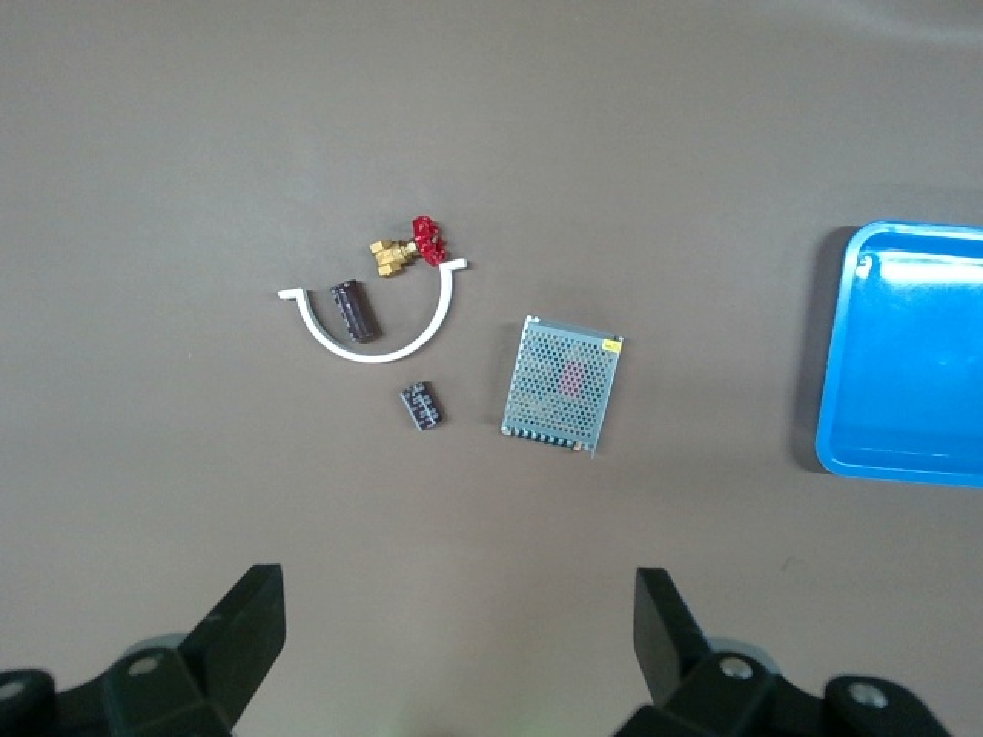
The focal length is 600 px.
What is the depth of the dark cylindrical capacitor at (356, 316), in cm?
61.0
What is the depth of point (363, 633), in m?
0.69
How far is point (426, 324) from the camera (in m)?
0.64
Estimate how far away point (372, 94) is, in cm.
61.4
